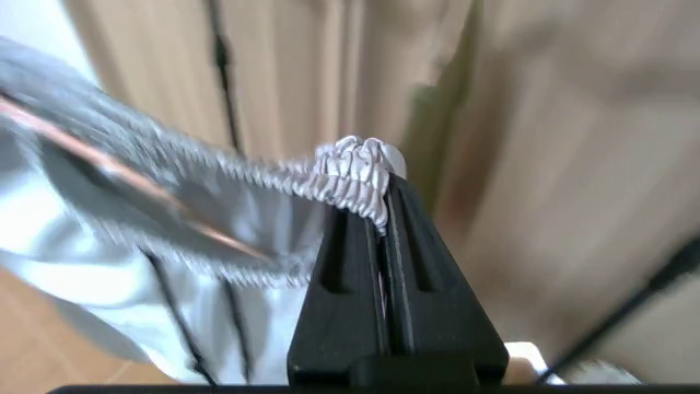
<question>Need the closer of the point at (446,116) and the point at (632,108) to the camera.
[1] the point at (632,108)
[2] the point at (446,116)</question>
<answer>1</answer>
<question>Need the closer of the point at (525,347) and the point at (593,122) to the camera.
[1] the point at (525,347)
[2] the point at (593,122)</question>
<answer>2</answer>
<question>Need the closer of the point at (455,103) and the point at (601,305) to the camera.
[1] the point at (601,305)
[2] the point at (455,103)</question>
<answer>2</answer>
<question>Give me the range from the camera to the point at (462,154).
[1] 736 millimeters
[2] 392 millimeters
[3] 208 millimeters
[4] 111 millimeters</question>
<answer>1</answer>
